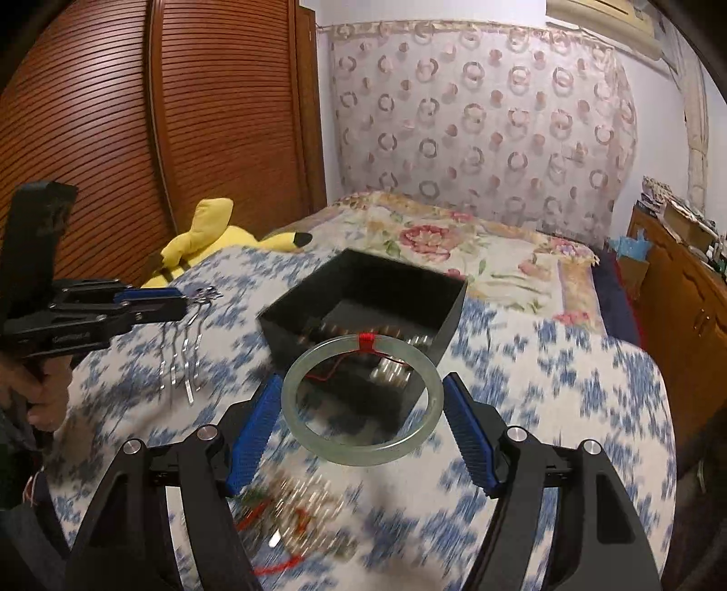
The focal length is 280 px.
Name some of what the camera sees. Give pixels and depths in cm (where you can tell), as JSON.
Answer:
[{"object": "jade bangle", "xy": [361, 405]}, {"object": "black box", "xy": [364, 291], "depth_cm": 30.0}, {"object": "bed", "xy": [568, 400], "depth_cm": 18.5}]

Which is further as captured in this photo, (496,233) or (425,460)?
(496,233)

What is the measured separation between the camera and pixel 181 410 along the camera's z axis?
20.4 cm

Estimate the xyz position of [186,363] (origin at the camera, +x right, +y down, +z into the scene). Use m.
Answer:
(-0.184, 0.060, 0.249)

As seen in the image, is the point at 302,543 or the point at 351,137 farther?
the point at 351,137

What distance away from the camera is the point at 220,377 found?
23.6 cm

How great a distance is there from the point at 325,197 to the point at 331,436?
236.9 cm

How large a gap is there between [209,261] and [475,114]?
190.8cm

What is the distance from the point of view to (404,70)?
1.462m

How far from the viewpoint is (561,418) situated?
6.85 inches

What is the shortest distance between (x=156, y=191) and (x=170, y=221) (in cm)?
12.7

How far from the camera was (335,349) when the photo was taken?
0.458 feet

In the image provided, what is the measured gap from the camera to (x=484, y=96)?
1.354m

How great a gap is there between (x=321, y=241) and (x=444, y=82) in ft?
5.038

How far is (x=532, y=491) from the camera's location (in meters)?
0.048

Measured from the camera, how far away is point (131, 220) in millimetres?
635

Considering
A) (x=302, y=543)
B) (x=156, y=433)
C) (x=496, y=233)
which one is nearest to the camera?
(x=302, y=543)

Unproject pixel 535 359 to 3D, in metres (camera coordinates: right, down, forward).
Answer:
(0.163, 0.051, 0.226)
